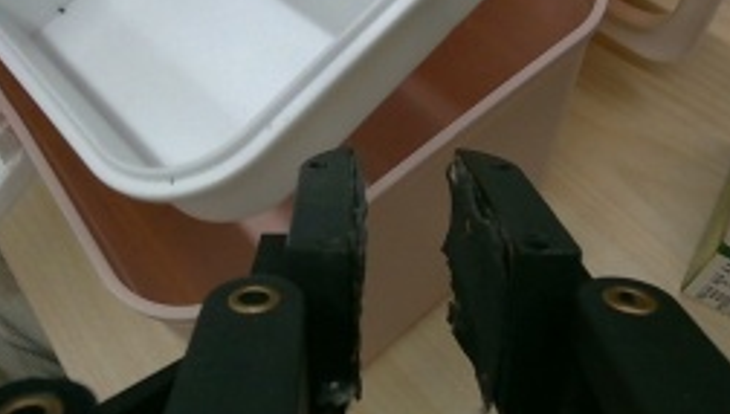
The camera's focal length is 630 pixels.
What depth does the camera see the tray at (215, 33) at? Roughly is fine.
177 mm
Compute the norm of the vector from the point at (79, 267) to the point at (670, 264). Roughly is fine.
260 mm
